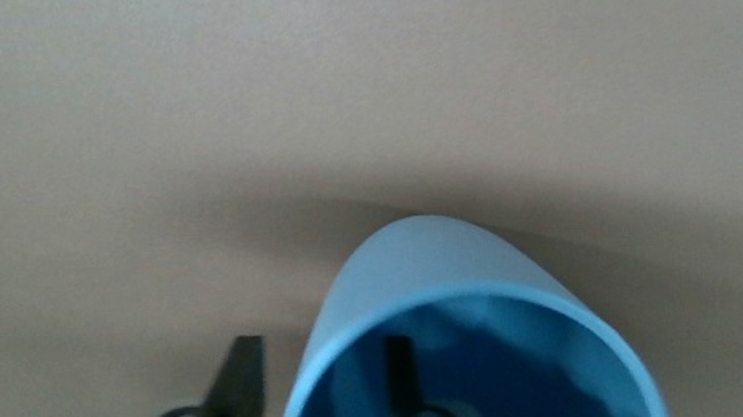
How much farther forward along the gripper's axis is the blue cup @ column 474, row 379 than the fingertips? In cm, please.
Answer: 3.6 centimeters more.
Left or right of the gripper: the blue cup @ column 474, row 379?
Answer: Right.
